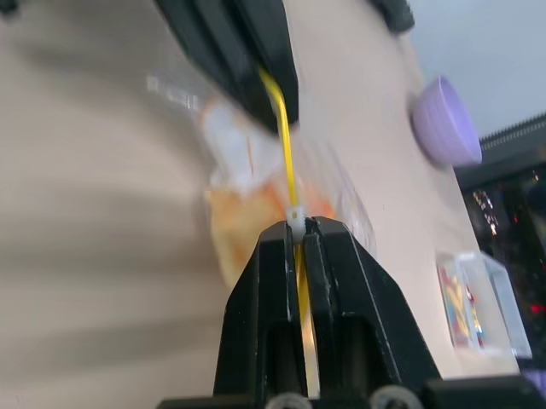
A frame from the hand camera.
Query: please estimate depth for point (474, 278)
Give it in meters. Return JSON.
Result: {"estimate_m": 0.398}
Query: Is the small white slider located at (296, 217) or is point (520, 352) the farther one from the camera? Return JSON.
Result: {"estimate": "point (520, 352)"}
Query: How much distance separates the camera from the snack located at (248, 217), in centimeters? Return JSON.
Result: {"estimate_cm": 15.6}
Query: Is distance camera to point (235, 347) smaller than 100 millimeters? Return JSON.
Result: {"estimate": true}
